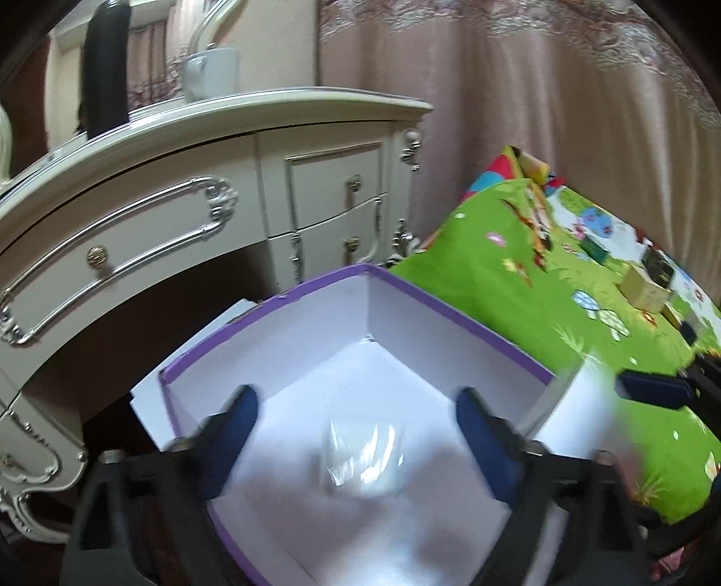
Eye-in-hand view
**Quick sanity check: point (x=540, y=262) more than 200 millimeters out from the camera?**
yep

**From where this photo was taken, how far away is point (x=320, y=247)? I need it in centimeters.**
42.7 centimeters

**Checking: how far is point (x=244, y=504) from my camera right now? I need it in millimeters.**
203 millimeters

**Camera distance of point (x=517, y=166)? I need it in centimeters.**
37.5 centimeters

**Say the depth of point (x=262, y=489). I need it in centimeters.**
21.7 centimeters

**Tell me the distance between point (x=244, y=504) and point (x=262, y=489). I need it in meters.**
0.024 meters

